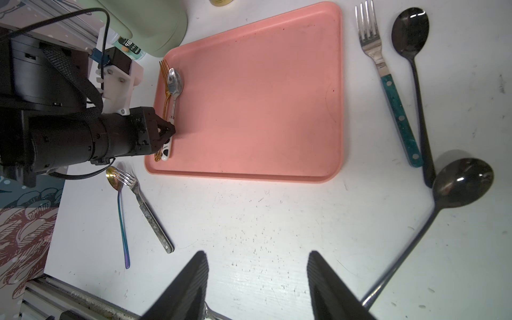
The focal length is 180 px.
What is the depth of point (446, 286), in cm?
18.7
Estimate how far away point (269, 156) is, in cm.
28.5
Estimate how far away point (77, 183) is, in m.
0.481
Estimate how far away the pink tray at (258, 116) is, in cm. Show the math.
Actual span ~ 27.4 cm
Edge pixels: (243, 178), (244, 25)
Span in the image = sqrt((244 - 243)**2 + (178 - 25)**2) = 153 px
Depth = focal length * actual span / span in the image = 180 * 27.4 / 153 = 32.2 cm
